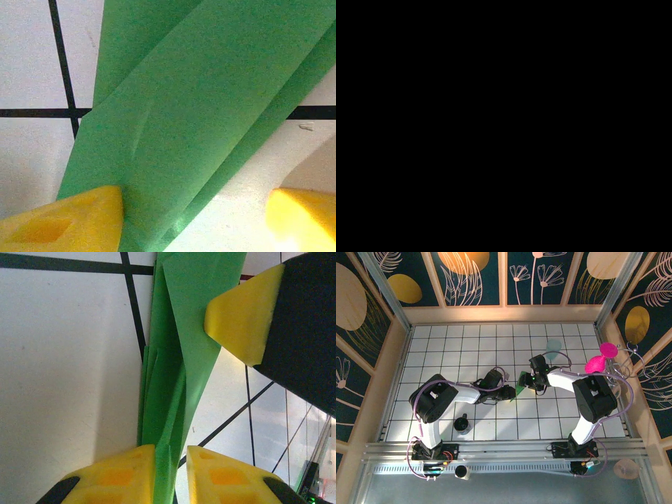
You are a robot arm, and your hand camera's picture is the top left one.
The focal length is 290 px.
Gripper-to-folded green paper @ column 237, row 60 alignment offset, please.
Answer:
0.4in to the right / 1.8in up
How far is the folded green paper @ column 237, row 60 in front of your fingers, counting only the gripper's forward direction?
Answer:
0.2in
